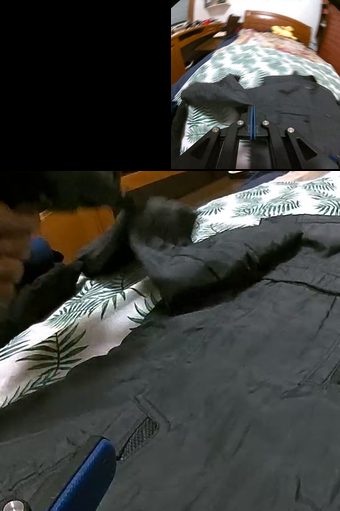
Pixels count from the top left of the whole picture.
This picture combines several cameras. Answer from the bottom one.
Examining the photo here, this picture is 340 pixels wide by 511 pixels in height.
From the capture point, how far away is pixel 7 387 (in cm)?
26.5

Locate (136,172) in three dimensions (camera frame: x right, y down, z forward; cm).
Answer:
(-17.9, -70.3, 125.2)

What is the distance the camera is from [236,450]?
15.3 cm

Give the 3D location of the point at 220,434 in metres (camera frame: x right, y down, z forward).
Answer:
(0.025, 0.049, 0.164)

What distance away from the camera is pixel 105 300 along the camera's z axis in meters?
0.33

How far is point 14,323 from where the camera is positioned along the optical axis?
30.3 centimetres

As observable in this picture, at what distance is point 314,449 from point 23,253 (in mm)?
209

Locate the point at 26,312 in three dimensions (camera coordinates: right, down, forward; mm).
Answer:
(-146, -27, 304)

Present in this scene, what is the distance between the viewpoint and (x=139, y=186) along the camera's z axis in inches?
50.79

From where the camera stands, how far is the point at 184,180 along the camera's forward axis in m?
1.44

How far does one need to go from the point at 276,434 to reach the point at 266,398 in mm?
26

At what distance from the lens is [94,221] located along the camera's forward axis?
1196 millimetres

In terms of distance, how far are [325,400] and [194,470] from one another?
7.9cm

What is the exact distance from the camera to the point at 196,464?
0.15 metres

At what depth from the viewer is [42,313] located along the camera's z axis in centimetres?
31.9

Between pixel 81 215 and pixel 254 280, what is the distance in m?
1.05

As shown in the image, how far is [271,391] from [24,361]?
0.23 metres
